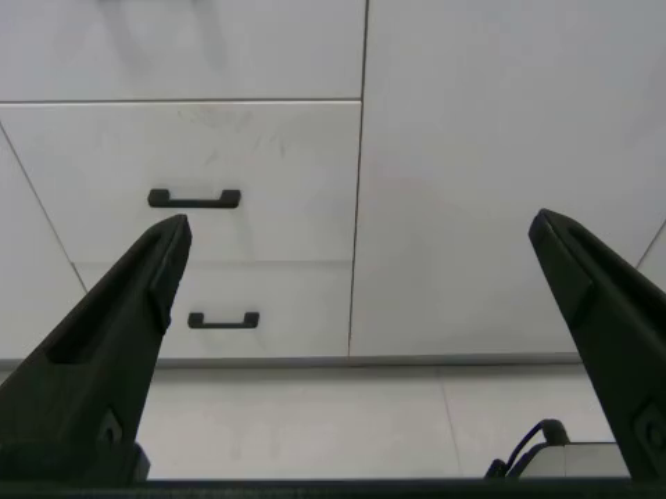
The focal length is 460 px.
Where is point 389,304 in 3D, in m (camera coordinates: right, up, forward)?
(0.081, -0.080, 0.660)

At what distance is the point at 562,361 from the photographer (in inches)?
33.01

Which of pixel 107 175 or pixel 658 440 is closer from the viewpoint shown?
pixel 658 440

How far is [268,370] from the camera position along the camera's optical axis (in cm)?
82.3

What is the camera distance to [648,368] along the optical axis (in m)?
0.083

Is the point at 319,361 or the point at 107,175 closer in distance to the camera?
the point at 107,175

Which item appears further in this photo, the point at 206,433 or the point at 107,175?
the point at 206,433

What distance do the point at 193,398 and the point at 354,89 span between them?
59.6cm

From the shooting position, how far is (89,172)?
0.508 m

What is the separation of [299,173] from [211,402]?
18.66 inches

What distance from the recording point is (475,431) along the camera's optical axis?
757 mm

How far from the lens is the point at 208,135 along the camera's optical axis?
480 mm

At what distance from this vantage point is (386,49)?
42.9 cm

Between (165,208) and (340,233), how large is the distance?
0.700 feet

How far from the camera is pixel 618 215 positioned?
0.566m

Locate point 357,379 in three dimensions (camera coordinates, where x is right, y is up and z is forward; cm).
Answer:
(4.3, -23.5, 81.7)

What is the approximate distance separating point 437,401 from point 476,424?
0.241 feet

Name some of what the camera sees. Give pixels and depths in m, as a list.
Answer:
- drawers (179, 153): 0.493 m
